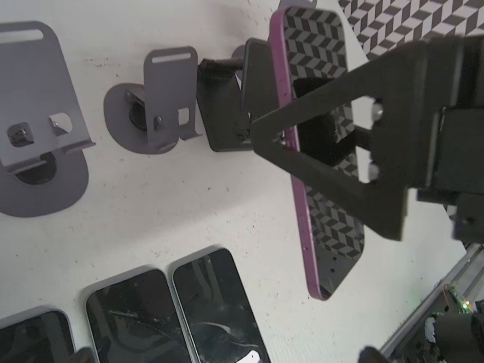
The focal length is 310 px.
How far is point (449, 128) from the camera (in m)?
0.10
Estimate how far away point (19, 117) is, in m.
0.21
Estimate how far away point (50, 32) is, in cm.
21.3
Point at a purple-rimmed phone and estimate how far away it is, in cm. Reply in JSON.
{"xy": [305, 38], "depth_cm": 15.8}
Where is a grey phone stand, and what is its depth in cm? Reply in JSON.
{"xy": [4, 59], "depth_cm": 19.6}
